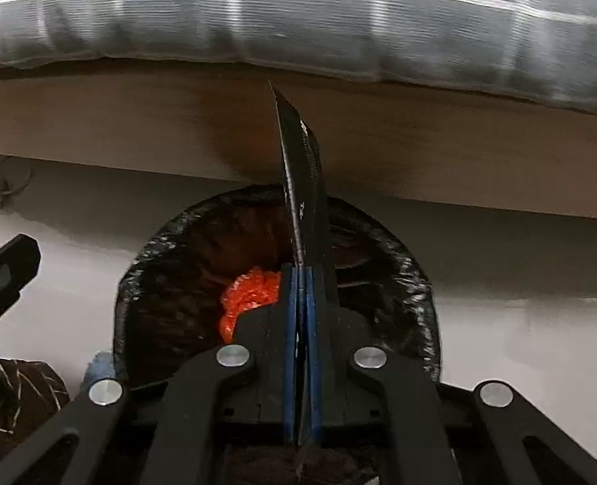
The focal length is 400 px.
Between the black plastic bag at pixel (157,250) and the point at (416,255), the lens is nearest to the black plastic bag at pixel (157,250).
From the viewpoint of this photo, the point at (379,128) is 22.4 cm away.
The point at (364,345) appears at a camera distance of 9.0 cm.
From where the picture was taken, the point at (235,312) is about 49.1 cm away.
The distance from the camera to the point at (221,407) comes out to 7.2 cm.
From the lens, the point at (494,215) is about 56.1 cm away.
